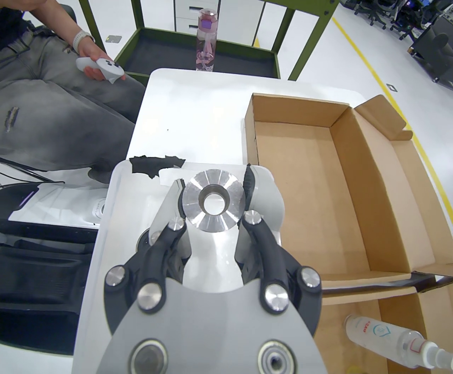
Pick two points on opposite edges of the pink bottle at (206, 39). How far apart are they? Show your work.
Actual span ≈ 7.2 cm
Opposite edges: (197, 39), (216, 40)
Span in the image = √((216 - 197)² + (40 - 39)²) = 19 px
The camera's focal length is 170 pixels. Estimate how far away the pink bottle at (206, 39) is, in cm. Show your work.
Distance = focal length × actual span / span in the image = 170 × 7.2 / 19 = 64.4 cm
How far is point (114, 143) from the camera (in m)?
0.437
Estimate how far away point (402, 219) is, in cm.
24.7
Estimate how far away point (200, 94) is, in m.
0.397
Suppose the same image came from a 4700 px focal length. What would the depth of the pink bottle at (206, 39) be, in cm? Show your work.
Distance = focal length × actual span / span in the image = 4700 × 7.2 / 19 = 1781.1 cm
